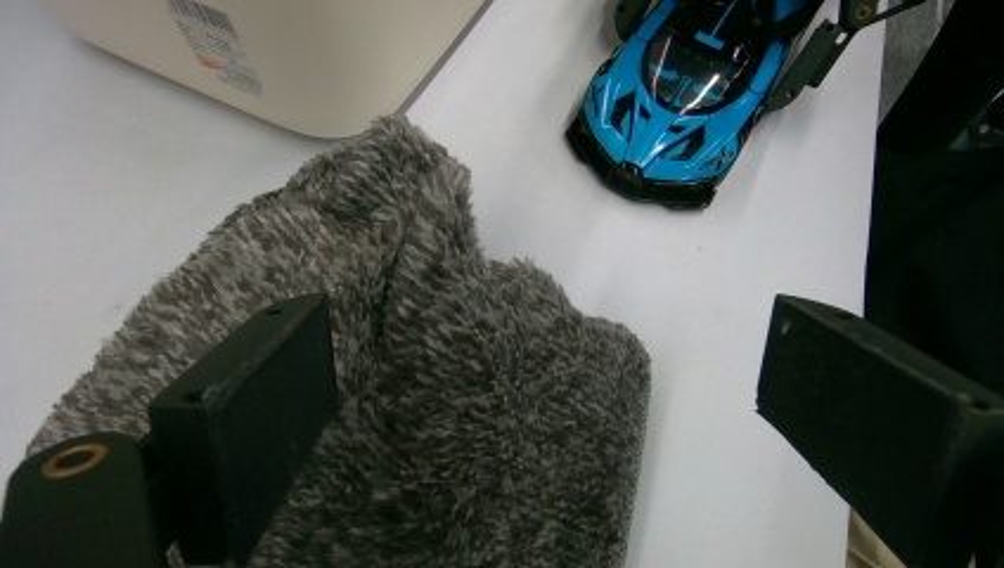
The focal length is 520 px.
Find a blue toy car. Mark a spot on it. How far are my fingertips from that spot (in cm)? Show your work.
Where the fingertips would meet: pixel (546, 318), depth ~ 11.4 cm
Blue toy car: pixel (680, 86), depth ~ 21.0 cm
Ahead = object depth - fingertip depth = 21.0 - 11.4 = 9.6 cm
Right of the fingertips ~ 6.4 cm
Down from the fingertips ~ -8.9 cm
Straight-line distance = sqrt(ahead**2 + right**2 + down**2) = sqrt(9.6**2 + 6.4**2 + (-8.9)**2) = 14.6 cm
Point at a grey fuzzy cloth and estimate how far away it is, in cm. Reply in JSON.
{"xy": [472, 467], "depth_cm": 10.7}
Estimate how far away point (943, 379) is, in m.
0.063
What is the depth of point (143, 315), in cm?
12.7
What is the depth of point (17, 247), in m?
0.189
